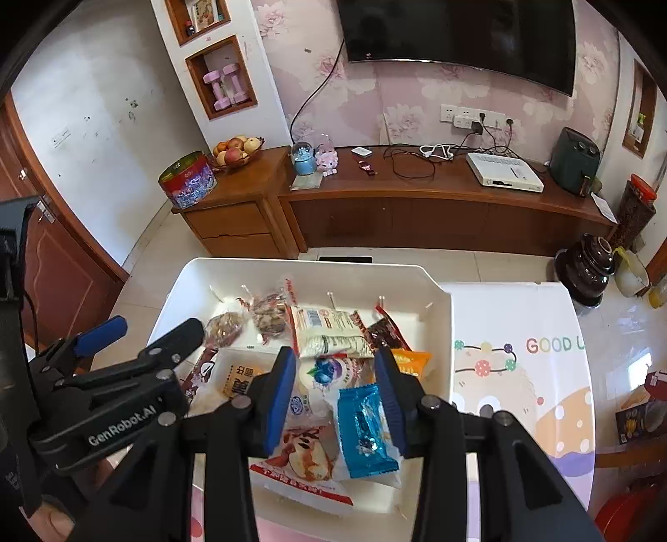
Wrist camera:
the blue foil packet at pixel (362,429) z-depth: 16.6 centimetres
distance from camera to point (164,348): 10.6 centimetres
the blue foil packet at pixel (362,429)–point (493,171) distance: 110.6 centimetres
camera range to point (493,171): 83.9 centimetres
